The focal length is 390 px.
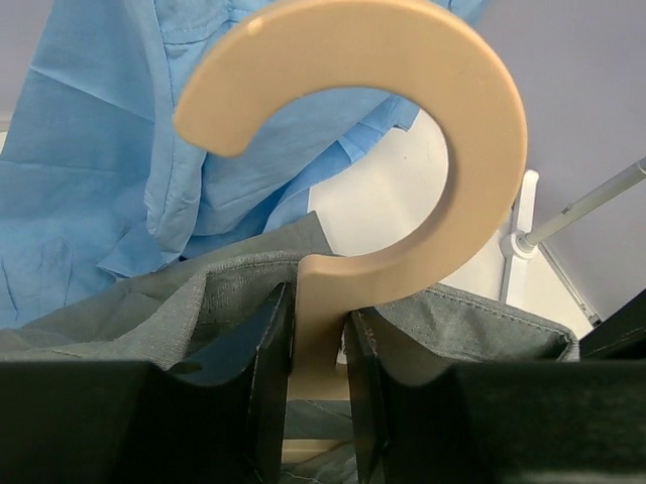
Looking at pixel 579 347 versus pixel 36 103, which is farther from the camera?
pixel 36 103

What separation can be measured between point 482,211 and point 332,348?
0.202 ft

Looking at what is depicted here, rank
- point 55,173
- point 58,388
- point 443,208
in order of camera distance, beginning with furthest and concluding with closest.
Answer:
1. point 55,173
2. point 443,208
3. point 58,388

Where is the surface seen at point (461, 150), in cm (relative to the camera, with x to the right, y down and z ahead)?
(2.9, -2.0, 8.2)

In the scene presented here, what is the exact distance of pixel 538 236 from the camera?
2.139ft

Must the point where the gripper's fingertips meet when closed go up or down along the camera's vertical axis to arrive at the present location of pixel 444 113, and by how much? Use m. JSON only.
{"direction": "up", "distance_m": 0.045}

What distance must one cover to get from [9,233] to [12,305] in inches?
3.49

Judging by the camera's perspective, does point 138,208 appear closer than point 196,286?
No

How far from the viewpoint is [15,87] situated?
0.53 meters

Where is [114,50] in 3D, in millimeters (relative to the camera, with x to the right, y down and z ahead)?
(-143, -133, 264)

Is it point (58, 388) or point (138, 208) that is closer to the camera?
point (58, 388)

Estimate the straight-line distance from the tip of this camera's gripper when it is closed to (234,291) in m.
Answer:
0.03

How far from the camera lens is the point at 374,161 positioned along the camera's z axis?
2.364 ft

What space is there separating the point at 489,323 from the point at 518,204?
684 mm

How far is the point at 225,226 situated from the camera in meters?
0.46

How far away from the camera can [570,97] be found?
2.230 feet

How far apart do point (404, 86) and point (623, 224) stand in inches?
30.42

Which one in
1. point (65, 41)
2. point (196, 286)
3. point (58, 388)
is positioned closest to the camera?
point (58, 388)

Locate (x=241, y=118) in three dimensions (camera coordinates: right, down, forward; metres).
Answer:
(-0.017, -0.026, 0.079)

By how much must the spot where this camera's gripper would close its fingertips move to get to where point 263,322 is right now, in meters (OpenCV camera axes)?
(-0.014, 0.001, -0.046)

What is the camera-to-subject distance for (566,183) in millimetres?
732

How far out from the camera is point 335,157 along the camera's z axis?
54.8 centimetres

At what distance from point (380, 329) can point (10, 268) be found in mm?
510

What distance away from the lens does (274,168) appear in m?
0.42

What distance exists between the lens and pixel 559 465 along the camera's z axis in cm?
2.9

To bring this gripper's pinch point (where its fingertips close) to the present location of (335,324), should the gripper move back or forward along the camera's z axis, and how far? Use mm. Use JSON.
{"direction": "back", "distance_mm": 33}
